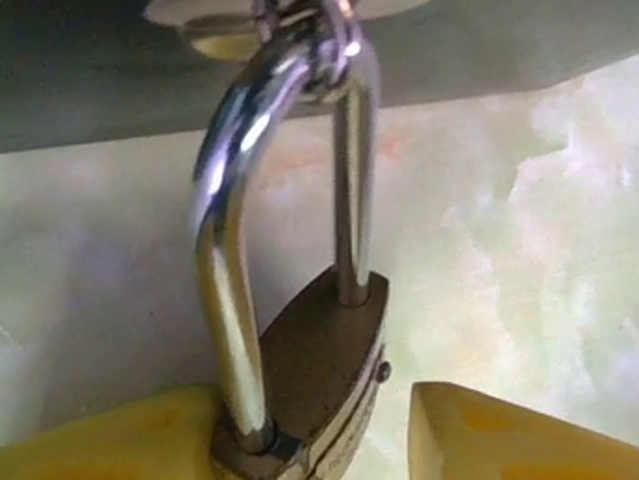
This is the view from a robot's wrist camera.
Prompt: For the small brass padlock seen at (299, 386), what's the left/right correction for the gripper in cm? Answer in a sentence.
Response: The lateral shift required before the jaws line up with the small brass padlock seen at (299, 386) is 0.2 centimetres to the left.

